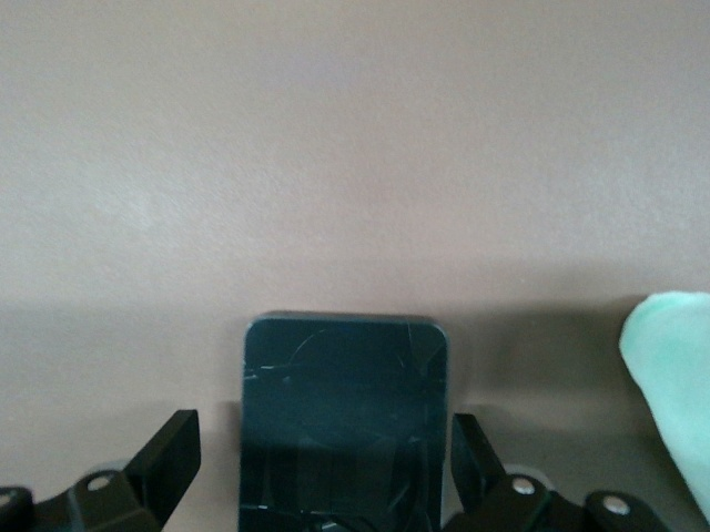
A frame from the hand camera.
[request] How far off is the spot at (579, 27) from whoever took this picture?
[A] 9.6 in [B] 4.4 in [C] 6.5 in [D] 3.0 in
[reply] [C]
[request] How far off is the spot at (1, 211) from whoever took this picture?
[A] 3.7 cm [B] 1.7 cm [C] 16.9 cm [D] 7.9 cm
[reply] [C]
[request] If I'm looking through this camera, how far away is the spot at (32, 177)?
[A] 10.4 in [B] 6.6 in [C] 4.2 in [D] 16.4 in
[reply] [B]
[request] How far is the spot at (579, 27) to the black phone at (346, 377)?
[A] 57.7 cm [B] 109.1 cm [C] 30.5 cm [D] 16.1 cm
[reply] [D]
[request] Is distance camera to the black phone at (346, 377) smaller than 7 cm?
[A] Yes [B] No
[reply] [B]
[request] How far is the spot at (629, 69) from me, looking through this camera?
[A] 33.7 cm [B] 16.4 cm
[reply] [B]
